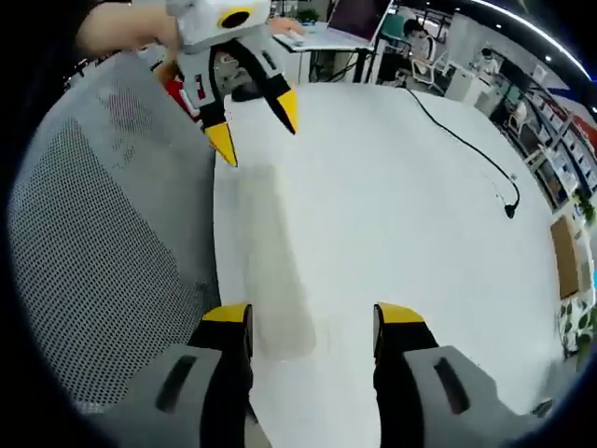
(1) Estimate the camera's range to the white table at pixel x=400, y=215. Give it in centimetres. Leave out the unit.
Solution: 27.2
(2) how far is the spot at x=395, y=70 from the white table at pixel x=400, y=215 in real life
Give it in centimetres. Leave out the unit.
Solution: 234.3
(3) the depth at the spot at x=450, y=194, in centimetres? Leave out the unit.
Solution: 30.1
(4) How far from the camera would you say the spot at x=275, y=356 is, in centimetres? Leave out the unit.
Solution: 17.5
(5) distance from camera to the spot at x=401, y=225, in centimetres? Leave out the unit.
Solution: 26.3
